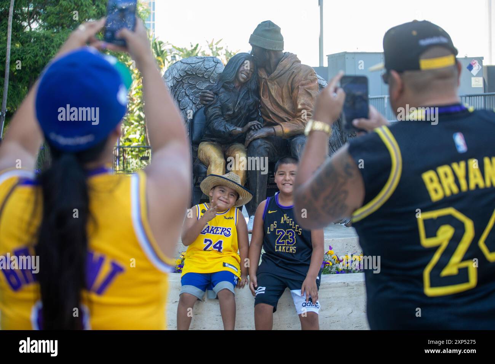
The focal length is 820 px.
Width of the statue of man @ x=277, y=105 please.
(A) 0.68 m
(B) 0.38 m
(A) 0.68 m
